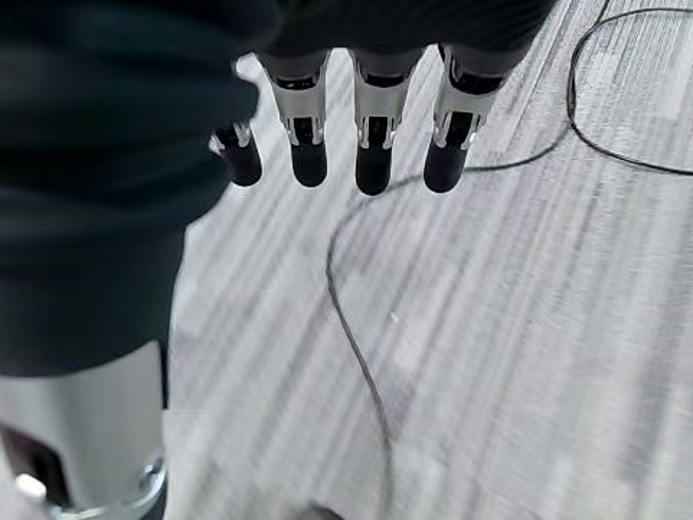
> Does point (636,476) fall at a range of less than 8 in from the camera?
No.
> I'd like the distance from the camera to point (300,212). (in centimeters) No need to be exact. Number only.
67
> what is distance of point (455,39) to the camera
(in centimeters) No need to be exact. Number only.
9
